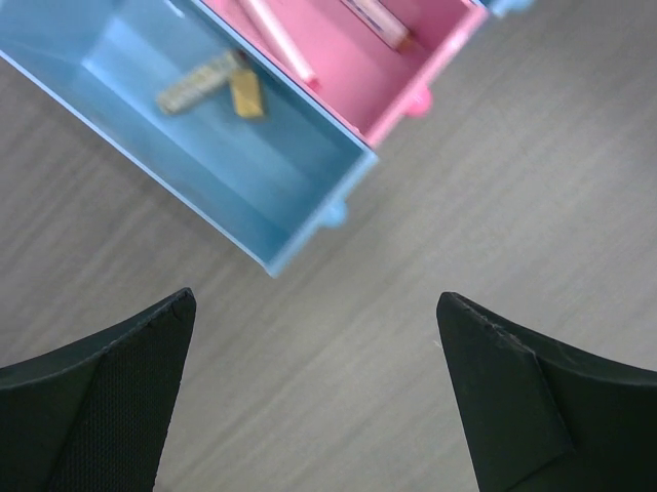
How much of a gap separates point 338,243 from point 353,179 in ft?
0.29

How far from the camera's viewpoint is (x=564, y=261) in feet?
0.88

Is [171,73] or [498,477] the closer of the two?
[498,477]

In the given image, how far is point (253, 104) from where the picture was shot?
210 mm

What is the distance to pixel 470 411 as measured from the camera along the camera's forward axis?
0.12 meters

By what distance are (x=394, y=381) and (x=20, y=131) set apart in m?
0.29

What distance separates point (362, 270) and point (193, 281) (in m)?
0.11

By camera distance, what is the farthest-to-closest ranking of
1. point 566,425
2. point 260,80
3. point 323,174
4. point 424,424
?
1. point 424,424
2. point 323,174
3. point 260,80
4. point 566,425

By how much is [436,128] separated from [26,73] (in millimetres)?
214

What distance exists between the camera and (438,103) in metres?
0.25

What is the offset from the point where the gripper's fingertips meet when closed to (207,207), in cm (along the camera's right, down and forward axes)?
(-5.6, -3.8, 4.7)

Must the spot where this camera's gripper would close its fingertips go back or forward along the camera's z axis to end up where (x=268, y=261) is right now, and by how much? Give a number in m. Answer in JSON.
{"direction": "forward", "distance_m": 0.045}

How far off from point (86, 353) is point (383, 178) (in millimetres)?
201

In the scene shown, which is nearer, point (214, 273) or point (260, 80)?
point (260, 80)

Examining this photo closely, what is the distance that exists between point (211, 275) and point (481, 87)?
0.683 ft

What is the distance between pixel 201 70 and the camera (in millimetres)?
209

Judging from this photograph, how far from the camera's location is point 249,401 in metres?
0.28

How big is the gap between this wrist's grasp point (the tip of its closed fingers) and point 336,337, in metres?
0.13

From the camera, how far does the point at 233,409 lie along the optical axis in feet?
0.94

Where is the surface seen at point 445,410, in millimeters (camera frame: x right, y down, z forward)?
(83, 117, 288)

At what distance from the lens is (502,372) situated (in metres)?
0.10

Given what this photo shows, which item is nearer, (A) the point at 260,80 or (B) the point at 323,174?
(A) the point at 260,80

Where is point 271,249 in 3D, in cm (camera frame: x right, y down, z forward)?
(-3.1, 0.1, 21.3)

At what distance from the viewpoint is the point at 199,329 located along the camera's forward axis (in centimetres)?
27.4

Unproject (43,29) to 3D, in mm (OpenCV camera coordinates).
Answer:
(-140, -108, 196)

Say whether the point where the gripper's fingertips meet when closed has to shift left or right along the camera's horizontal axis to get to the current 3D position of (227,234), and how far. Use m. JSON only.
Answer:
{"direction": "left", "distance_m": 0.044}

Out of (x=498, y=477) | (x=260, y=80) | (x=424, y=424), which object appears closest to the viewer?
(x=498, y=477)
